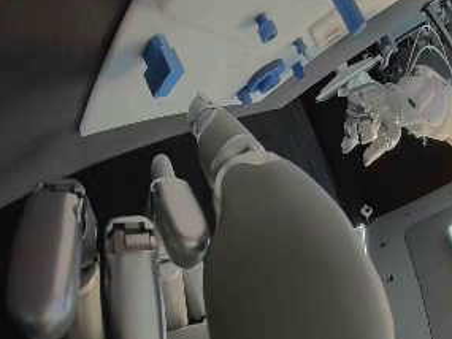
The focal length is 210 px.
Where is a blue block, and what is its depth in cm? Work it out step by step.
Position in the image: (164, 67)
Edge pixels: (151, 41), (171, 91)
Span in the image = sqrt((171 - 151)^2 + (91 - 41)^2) = 54 px
True span: about 2.8 cm
Depth = focal length * true span / span in the image = 210 * 2.8 / 54 = 10.9 cm
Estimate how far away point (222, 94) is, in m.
0.283
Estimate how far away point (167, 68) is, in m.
0.111
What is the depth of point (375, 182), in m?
2.454
